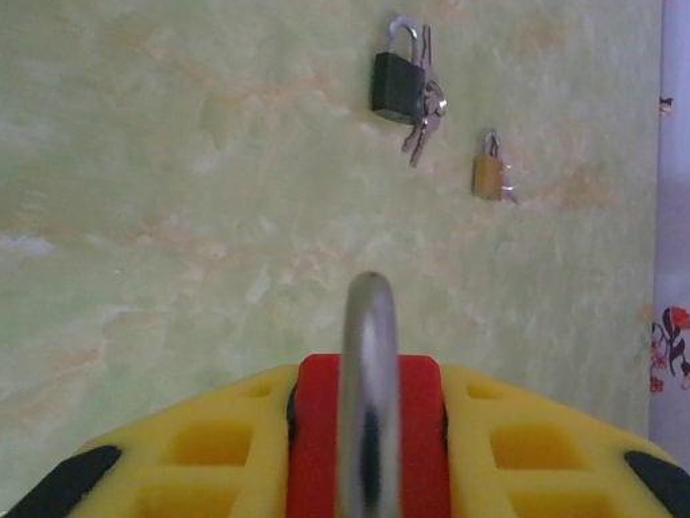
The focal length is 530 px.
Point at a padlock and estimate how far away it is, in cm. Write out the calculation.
Location: (397, 76)
Edge pixels: (398, 18), (398, 121)
Size in the image = 121 - 18 = 103 px
Actual size: about 5.1 cm
Depth = focal length * actual size / size in the image = 530 * 5.1 / 103 = 26.2 cm
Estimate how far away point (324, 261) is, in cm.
23.0
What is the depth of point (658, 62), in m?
0.691
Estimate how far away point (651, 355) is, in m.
0.708
